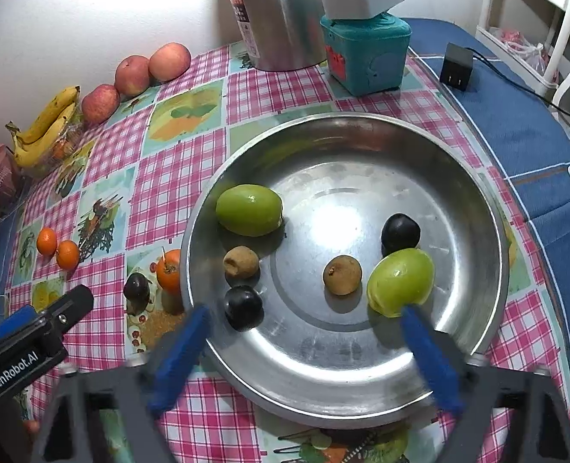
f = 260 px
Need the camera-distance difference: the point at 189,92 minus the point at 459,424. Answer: The camera's distance to the point at 189,92 is greater than its distance to the point at 459,424 by 0.292m.
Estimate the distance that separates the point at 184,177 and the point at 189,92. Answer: The real-world distance between the point at 184,177 and the point at 189,92 is approximately 0.169m.
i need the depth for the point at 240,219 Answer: From the look of it, the point at 240,219 is 0.189m from the camera.
